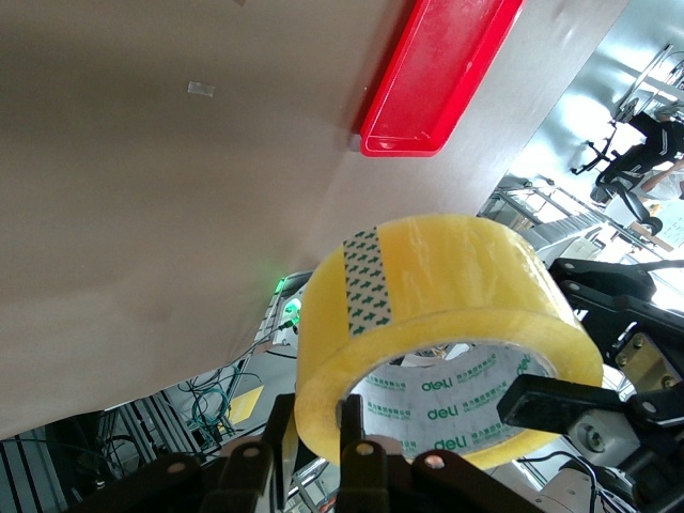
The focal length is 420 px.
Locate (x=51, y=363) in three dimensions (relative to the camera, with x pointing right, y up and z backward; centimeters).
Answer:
(-43.6, -15.3, -61.0)

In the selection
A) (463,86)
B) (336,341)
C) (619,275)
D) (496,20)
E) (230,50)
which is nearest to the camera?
(336,341)

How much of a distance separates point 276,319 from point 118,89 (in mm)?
623

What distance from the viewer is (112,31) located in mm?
381

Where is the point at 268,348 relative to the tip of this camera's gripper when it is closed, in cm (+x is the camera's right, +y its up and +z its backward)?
(-18.0, -15.6, -86.3)

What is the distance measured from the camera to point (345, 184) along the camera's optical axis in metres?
0.79

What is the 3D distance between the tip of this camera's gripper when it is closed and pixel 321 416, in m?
0.02

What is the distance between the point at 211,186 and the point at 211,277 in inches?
7.68

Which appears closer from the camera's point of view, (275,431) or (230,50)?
(275,431)

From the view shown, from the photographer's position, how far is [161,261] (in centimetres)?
61.6

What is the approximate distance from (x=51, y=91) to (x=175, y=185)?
0.18 m

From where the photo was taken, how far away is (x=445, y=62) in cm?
72.8

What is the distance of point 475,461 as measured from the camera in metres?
0.18

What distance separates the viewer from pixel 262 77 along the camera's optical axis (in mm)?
516

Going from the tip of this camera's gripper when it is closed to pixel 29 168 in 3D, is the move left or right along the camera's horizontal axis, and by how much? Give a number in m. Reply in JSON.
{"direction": "left", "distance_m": 0.308}

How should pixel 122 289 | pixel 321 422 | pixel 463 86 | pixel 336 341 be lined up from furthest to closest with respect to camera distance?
pixel 463 86 > pixel 122 289 > pixel 321 422 > pixel 336 341

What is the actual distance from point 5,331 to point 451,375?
0.58 meters

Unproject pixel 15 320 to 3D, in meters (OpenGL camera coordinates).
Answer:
(-0.417, -0.075, -0.519)

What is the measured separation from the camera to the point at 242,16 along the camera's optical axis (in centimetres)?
44.9

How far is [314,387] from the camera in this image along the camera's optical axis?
0.13 m

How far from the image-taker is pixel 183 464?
0.362ft

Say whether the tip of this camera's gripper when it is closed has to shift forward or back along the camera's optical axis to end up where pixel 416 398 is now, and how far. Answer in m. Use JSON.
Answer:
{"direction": "forward", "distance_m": 0.030}

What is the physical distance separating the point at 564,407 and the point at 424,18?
640mm

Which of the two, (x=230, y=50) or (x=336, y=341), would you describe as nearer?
(x=336, y=341)

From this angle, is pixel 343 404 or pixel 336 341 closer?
pixel 336 341

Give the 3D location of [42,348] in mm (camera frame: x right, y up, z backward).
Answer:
(-428, -124, -579)

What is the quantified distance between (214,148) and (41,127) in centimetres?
19.0
